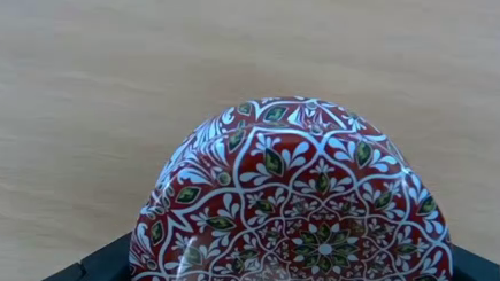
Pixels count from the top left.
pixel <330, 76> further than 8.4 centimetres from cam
Yep
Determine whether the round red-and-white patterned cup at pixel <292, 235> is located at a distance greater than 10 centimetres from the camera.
Nope
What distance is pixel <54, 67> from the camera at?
Its depth is about 11 centimetres.
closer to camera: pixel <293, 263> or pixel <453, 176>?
Pixel <293, 263>.
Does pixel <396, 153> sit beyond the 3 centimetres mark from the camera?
Yep
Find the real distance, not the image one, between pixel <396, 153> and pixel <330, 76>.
About 4 centimetres.
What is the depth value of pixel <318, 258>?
Its depth is about 7 centimetres.
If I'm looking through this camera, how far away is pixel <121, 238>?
9 centimetres from the camera.
